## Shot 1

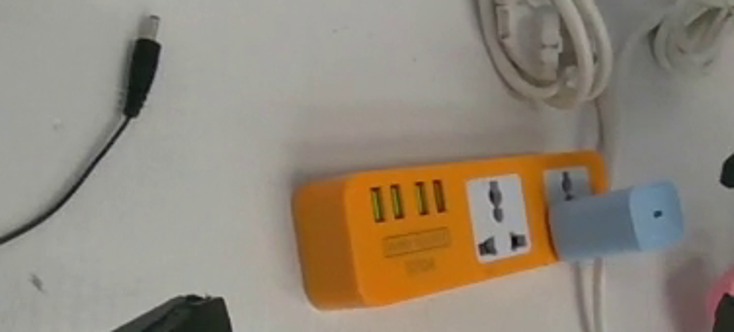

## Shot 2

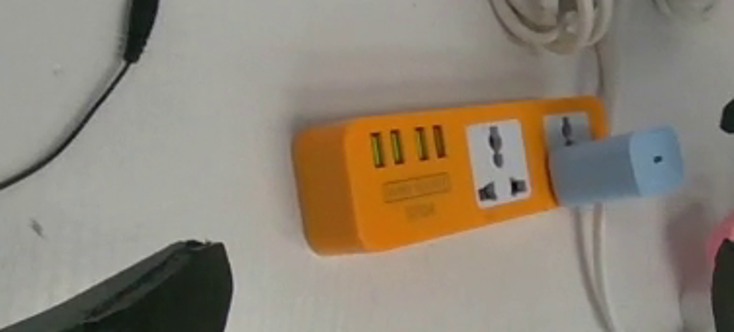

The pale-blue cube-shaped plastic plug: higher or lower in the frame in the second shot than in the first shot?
higher
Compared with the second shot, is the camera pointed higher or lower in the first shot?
higher
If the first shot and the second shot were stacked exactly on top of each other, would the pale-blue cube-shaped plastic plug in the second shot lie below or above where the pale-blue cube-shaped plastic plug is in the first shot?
above
